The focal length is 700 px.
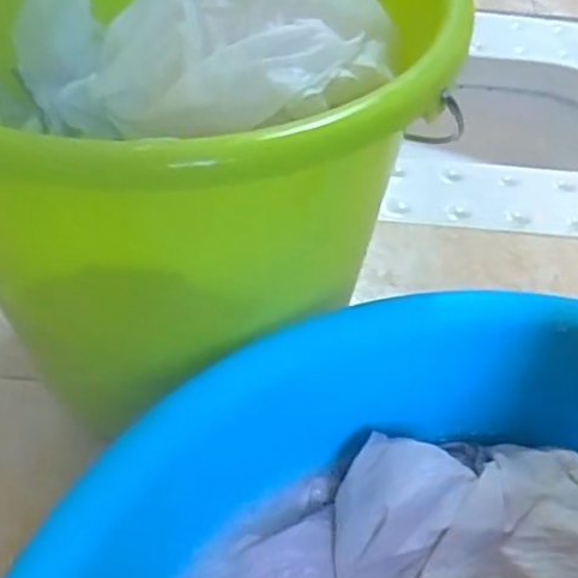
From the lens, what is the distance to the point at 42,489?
18.88 inches

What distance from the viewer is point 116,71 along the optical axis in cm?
41.8

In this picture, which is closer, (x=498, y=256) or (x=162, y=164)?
(x=162, y=164)

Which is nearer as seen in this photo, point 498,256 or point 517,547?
point 517,547

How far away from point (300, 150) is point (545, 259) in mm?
468

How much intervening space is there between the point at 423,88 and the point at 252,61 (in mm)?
111

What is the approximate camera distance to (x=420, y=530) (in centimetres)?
37.3

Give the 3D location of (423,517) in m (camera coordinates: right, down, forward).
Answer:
(0.071, 0.120, 0.376)

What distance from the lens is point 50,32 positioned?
46.8 centimetres

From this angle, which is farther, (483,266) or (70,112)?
(483,266)

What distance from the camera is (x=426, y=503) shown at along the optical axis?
14.92 inches

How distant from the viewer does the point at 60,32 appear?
47.1 centimetres

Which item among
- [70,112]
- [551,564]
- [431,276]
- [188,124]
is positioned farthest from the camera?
[431,276]

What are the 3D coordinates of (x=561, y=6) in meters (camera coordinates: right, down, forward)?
(0.388, -0.401, 0.982)

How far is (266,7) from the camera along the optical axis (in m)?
0.382

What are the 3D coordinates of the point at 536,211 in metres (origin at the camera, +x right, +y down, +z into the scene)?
(0.252, -0.079, 0.712)

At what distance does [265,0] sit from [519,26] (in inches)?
26.81

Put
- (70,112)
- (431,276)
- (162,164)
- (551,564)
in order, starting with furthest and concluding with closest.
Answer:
(431,276), (70,112), (551,564), (162,164)

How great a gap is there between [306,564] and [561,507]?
13.7cm

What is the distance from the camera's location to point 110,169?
259 millimetres

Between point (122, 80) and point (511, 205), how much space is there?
442mm

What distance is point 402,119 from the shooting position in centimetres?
29.3

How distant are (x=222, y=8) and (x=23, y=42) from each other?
0.485ft
